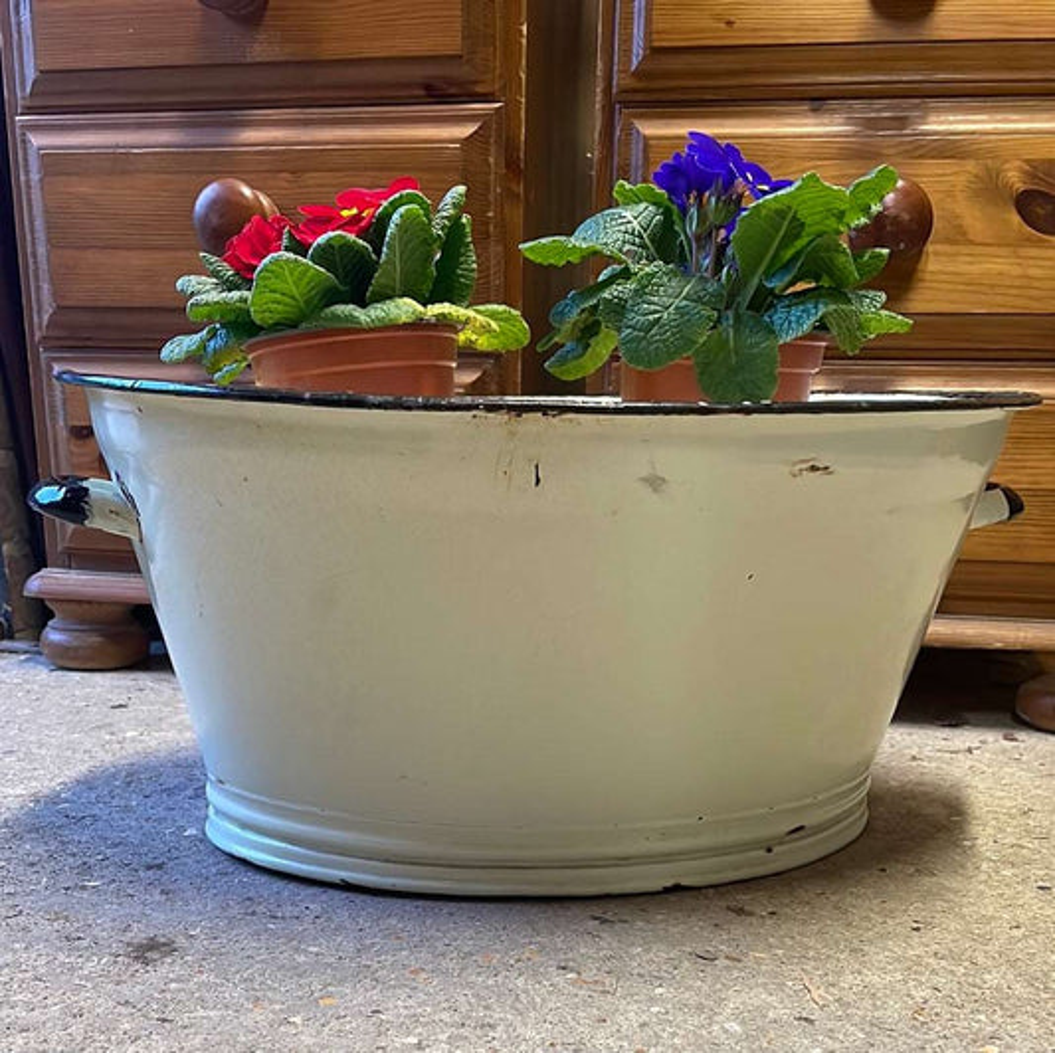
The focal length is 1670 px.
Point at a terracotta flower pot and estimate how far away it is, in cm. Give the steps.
Pixel: (359, 361)
Opposite edges: (250, 361), (456, 359)
Apparent size = √((456 - 250)² + (361 - 359)²) = 206 px
Actual size ≈ 10.8 cm
Distance from the camera = focal length · actual size / apparent size = 1670 · 10.8 / 206 = 87.6 cm
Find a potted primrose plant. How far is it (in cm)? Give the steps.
Pixel: (719, 282)
Opposite edges: (553, 309), (885, 250)
Apparent size = √((885 - 553)² + (309 - 250)²) = 337 px
Actual size ≈ 17.1 cm
Distance from the camera = focal length · actual size / apparent size = 1670 · 17.1 / 337 = 84.7 cm
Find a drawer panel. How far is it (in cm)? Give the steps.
Pixel: (163, 171)
Opposite edges: (24, 242), (499, 139)
Apparent size = √((499 - 24)² + (242 - 139)²) = 486 px
Actual size ≈ 33.4 cm
Distance from the camera = focal length · actual size / apparent size = 1670 · 33.4 / 486 = 114.8 cm
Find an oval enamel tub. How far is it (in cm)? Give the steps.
Pixel: (535, 620)
Opposite edges: (44, 509), (923, 620)
Apparent size = √((923 - 44)² + (620 - 509)²) = 886 px
Actual size ≈ 41.5 cm
Distance from the camera = focal length · actual size / apparent size = 1670 · 41.5 / 886 = 78.2 cm
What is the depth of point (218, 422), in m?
0.766
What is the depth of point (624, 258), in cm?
87.5
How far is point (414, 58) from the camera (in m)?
1.096
